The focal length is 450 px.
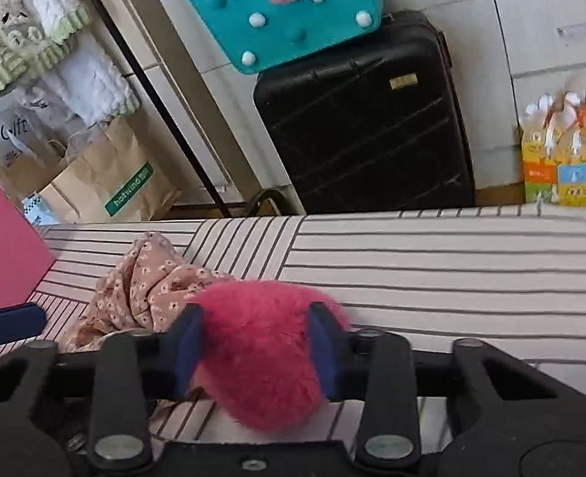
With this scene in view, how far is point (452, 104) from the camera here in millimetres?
748

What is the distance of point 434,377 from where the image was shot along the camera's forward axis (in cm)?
8.9

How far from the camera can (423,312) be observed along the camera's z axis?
7.18 inches

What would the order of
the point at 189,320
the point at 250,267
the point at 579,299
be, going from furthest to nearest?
the point at 250,267, the point at 579,299, the point at 189,320

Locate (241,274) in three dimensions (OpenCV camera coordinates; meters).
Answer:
(-0.027, 0.019, 0.239)

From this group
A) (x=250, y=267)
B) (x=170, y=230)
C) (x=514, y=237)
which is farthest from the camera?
(x=170, y=230)

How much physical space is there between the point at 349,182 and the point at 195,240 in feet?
2.099

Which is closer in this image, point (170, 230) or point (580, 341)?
point (580, 341)

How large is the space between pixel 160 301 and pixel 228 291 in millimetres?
57

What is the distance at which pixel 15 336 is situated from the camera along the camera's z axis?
0.655 ft

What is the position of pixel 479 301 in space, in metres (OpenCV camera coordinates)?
(0.076, 0.026, 0.175)

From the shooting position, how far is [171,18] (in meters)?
0.947

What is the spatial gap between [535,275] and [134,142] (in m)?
1.220

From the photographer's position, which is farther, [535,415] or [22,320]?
[22,320]

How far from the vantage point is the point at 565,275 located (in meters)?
0.166

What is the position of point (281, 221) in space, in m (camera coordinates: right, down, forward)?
(-0.007, -0.010, 0.260)

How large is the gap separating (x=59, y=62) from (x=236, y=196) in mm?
691

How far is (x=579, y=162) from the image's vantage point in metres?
0.816

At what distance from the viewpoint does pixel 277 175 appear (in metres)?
1.226

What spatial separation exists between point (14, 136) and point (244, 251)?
4.994 feet

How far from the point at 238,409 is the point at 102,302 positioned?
4.35 inches

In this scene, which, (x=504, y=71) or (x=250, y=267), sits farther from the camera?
(x=504, y=71)

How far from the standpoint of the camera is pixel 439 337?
17.1 centimetres
